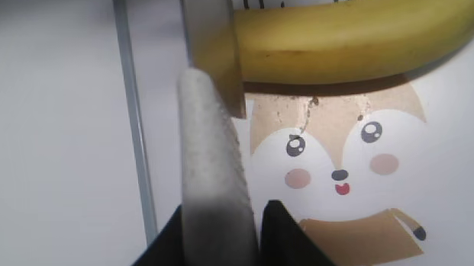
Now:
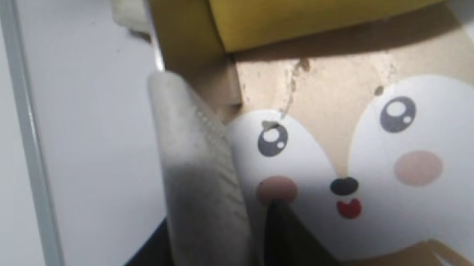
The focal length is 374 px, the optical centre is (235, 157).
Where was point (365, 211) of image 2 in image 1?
[352, 190]
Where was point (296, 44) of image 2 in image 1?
[311, 89]
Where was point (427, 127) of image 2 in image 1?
[388, 139]
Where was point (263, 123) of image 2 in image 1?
[290, 135]
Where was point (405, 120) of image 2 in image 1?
[376, 135]
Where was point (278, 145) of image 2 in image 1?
[299, 149]
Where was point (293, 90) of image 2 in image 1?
[308, 116]
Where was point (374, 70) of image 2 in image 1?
[357, 105]
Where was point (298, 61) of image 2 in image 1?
[311, 98]
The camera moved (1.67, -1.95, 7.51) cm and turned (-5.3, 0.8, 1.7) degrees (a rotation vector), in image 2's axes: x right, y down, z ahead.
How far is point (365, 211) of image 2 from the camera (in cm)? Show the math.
Match in image 1: (352, 190)
Lens distortion: small
Corrected for the turn = (352, 190) rotated by (5.3, -0.8, -1.7) degrees = (346, 152)
Shift in y = 152 - 211 = -59 px
Pixels from centre = 152 - 157 = -5 px
Depth = (focal length * move down - pixels from centre * move ahead) / shift = (374 * (-1.95) - (-5) * 7.51) / (-59) = (-729.3 - (-37.55)) / (-59) = -691.75 / (-59) = 11.7 cm
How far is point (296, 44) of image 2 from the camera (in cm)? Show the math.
Match in image 1: (311, 89)
Lens distortion: small
Corrected for the turn = (311, 89) rotated by (5.3, -0.8, -1.7) degrees = (305, 51)
Shift in x = 305 - 296 = 9 px, too small to triangulate
Depth by eye ~ 11.8 cm
